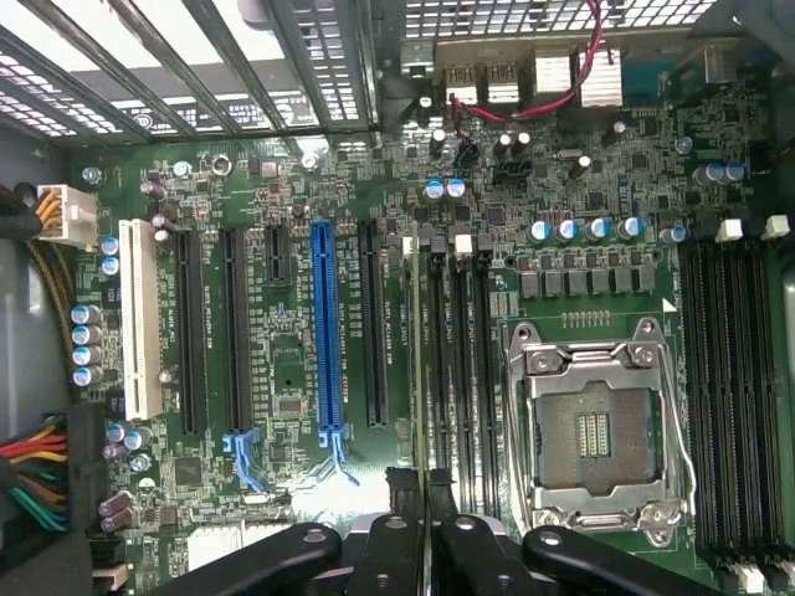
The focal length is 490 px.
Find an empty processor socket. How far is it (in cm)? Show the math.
Location: (595, 430)
Opposite edges: (596, 343), (603, 530)
Apparent span = sqrt((603 - 596)**2 + (530 - 343)**2) = 187 px
True span ~ 8.2 cm
Distance from the camera = focal length * true span / apparent span = 490 * 8.2 / 187 = 21.5 cm
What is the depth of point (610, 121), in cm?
22.0
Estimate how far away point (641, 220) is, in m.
0.221
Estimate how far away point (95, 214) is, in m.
0.220
